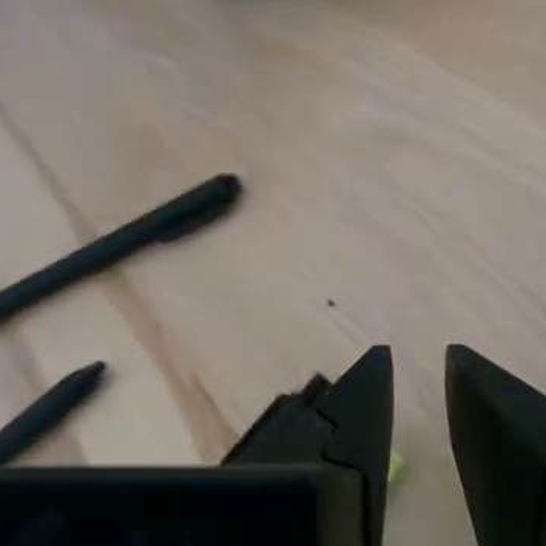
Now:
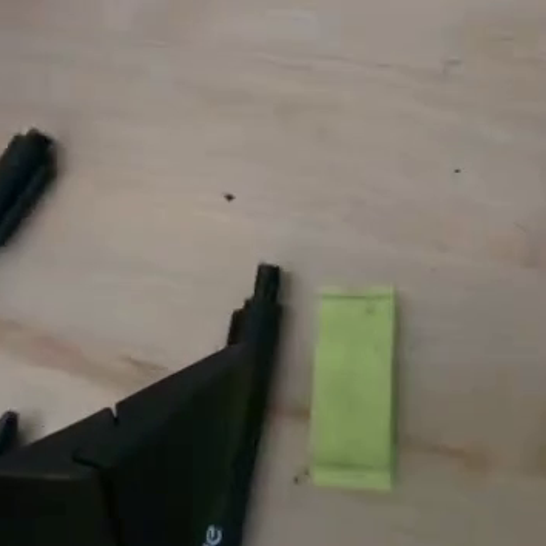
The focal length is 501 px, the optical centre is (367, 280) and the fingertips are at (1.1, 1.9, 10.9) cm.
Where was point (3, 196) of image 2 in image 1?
[190, 208]
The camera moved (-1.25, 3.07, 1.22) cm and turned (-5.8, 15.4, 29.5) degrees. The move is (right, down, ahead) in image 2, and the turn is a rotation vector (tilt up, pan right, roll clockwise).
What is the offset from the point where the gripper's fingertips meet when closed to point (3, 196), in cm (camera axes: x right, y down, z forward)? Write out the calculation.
Same point in image 1: (190, 208)
Lens distortion: small
With the camera's turn undone = (190, 208) rotated by (5.8, -15.4, -29.5) degrees = (-9, 294)
Shift in y = 294 - 196 = 98 px
Pixels from centre = 294 - 280 = 14 px
Depth = (focal length * move down - pixels from centre * move ahead) / shift = (501 * 3.07 - 14 * 1.22) / 98 = (1538.07 - 17.08) / 98 = 1520.99 / 98 = 15.5 cm
Right of the camera = (x - centre x) * depth / focal length = (3 - 367) * 15.5 / 501 = -11.3 cm
Down from the camera = (y - centre y) * depth / focal length = (196 - 280) * 15.5 / 501 = -2.6 cm
Offset = (right, down, depth) - fingertips = (-11.3, -2.6, 15.5) - (1.1, 1.9, 10.9) = (-12.4, -4.5, 4.6) cm
Between the fingers? no
